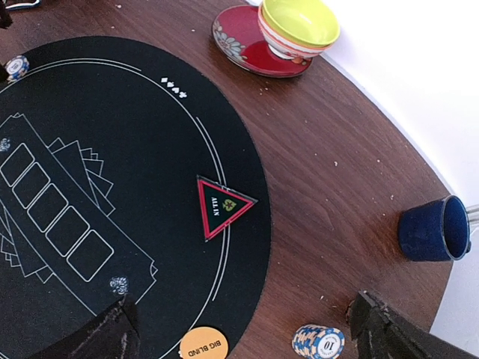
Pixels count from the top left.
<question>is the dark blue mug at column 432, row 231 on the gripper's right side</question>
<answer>yes</answer>
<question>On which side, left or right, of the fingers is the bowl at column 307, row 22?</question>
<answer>right</answer>
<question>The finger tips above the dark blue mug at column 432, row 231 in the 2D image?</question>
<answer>no</answer>
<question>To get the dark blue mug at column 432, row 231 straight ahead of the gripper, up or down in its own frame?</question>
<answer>down</answer>
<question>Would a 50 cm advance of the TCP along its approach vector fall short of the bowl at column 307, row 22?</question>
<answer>no</answer>
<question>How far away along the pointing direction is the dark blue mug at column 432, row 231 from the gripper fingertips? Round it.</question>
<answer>roughly 14 cm</answer>
